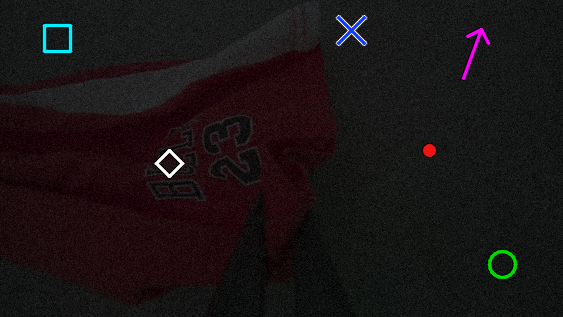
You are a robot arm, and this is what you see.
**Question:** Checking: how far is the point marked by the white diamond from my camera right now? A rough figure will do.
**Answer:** About 123 millimetres.

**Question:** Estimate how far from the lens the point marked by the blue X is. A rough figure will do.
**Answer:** About 162 millimetres.

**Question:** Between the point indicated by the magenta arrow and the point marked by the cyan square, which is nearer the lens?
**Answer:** The point indicated by the magenta arrow.

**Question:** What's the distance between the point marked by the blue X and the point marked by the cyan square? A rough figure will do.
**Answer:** About 313 millimetres.

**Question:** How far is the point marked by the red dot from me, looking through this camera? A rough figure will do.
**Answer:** About 122 millimetres.

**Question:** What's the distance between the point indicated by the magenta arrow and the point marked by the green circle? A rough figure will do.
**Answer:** About 159 millimetres.

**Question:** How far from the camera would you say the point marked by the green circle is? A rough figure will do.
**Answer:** About 100 millimetres.

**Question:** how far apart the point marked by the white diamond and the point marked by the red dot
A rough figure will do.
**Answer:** About 147 millimetres.

